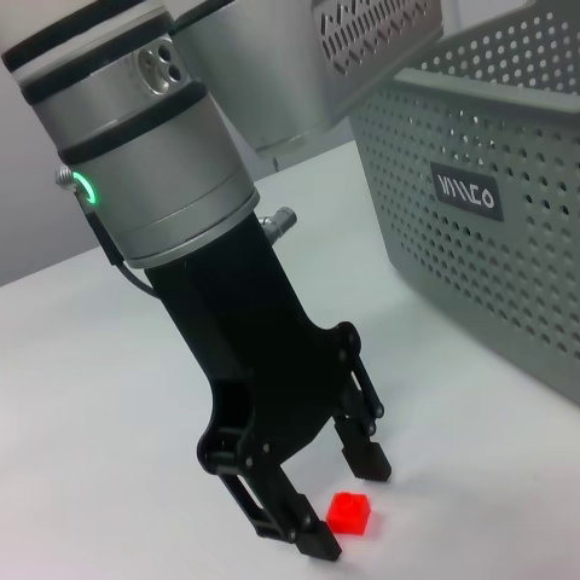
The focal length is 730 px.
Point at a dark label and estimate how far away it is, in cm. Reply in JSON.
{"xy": [473, 192], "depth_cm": 34.5}
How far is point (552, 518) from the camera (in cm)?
30.3
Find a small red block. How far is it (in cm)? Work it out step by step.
Pixel: (349, 510)
Edge pixels: (328, 511), (369, 516)
Span in the image = sqrt((369 - 328)**2 + (516 - 511)**2) = 41 px
Real span ~ 1.8 cm
Distance = focal length * real span / span in the image = 730 * 1.8 / 41 = 32.0 cm
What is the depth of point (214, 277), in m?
0.253
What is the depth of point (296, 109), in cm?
26.4
